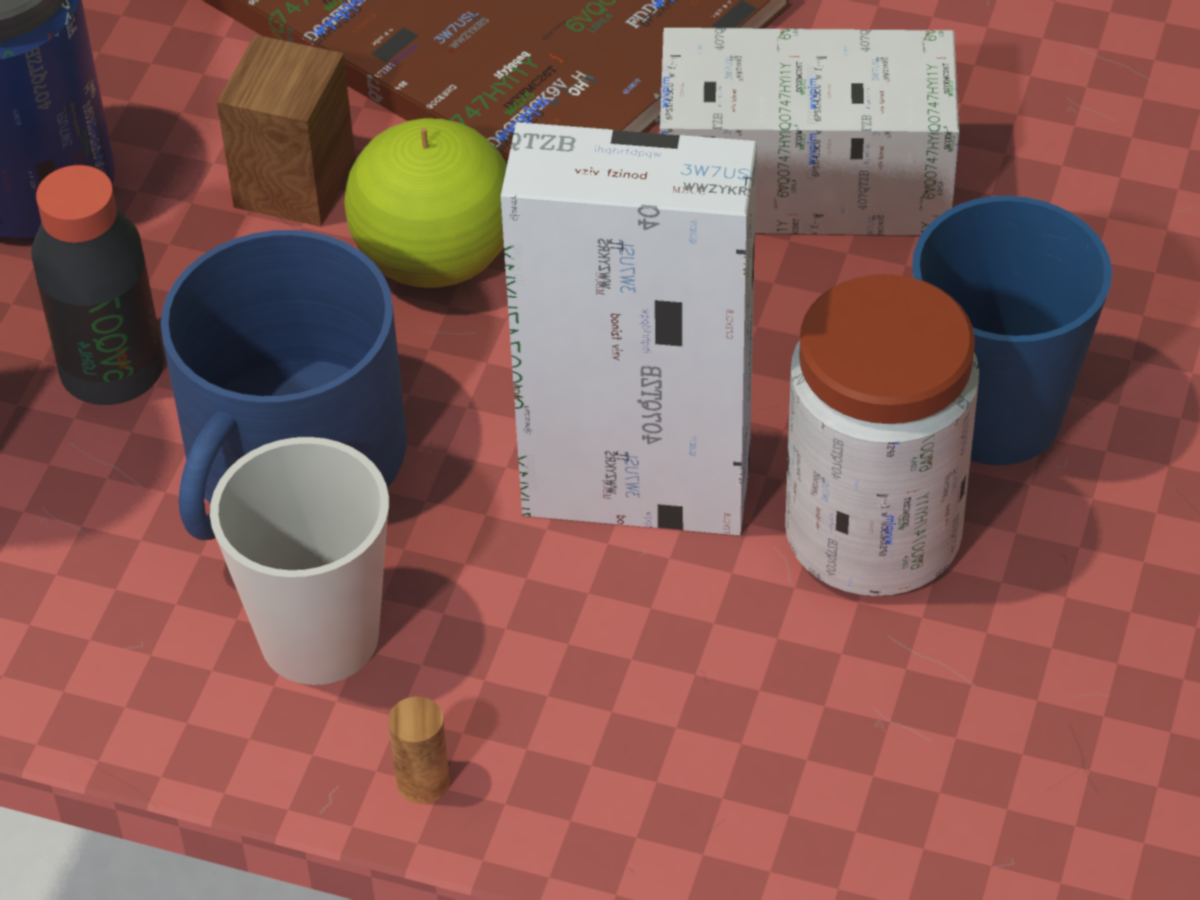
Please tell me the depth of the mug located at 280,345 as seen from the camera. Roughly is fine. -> Looks like 1.3 meters.
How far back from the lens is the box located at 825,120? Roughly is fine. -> Roughly 1.3 meters.
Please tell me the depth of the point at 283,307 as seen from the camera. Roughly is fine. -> Depth: 1.3 meters.
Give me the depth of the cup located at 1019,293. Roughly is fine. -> Close to 1.3 meters.
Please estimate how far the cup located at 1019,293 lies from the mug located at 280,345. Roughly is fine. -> About 0.3 meters, straight-line.
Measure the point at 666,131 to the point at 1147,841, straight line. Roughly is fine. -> It comes to 0.4 meters.
